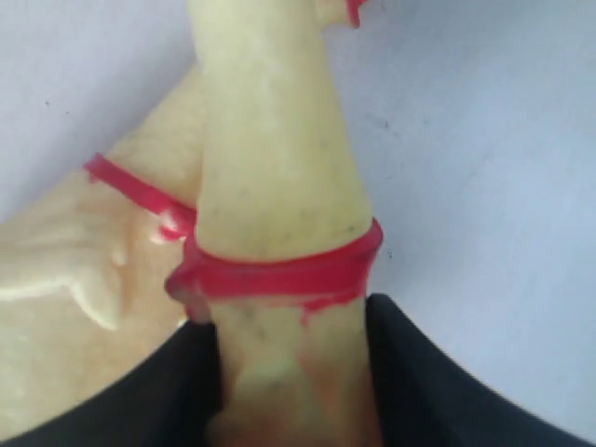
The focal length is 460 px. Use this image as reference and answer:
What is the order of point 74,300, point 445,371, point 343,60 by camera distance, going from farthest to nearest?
point 343,60, point 74,300, point 445,371

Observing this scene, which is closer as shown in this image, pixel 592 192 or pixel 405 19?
pixel 405 19

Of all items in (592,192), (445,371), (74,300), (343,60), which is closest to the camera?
(445,371)

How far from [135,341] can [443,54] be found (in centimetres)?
17.2

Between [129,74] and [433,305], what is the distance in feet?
0.570

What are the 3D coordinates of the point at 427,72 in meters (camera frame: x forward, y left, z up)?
(0.206, -0.059, 0.059)

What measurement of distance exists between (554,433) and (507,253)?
17.5cm

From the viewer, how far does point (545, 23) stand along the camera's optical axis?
0.210 meters

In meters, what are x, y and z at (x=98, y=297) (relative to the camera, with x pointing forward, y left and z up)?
(0.144, 0.062, -0.030)

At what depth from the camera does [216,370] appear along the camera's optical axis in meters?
0.093

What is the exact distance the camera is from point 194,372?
7.9 cm

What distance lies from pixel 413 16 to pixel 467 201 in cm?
8.8

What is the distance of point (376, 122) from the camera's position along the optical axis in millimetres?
207

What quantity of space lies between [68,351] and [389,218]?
140 mm

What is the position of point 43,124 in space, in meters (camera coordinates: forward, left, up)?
(0.193, 0.106, 0.033)

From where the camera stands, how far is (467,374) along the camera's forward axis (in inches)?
3.18

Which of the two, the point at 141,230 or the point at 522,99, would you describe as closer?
the point at 141,230

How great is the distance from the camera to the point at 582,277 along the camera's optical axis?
0.753ft

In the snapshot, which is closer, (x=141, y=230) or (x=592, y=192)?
(x=141, y=230)

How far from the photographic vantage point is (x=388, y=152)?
0.209 metres

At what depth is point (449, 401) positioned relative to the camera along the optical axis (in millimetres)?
71

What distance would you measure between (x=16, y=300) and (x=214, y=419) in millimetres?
86

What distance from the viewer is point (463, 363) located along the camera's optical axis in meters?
0.228
